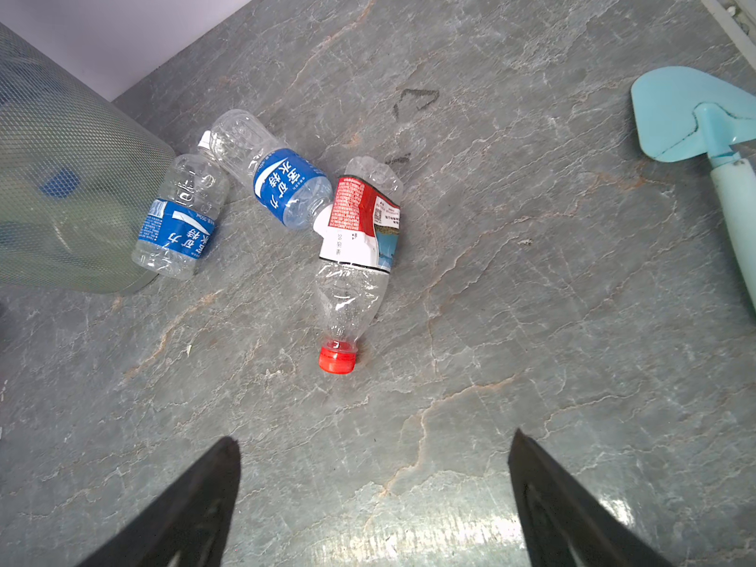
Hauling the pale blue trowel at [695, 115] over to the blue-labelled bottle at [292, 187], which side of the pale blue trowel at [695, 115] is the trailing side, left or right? Right
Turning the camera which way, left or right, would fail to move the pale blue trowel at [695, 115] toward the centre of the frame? Left
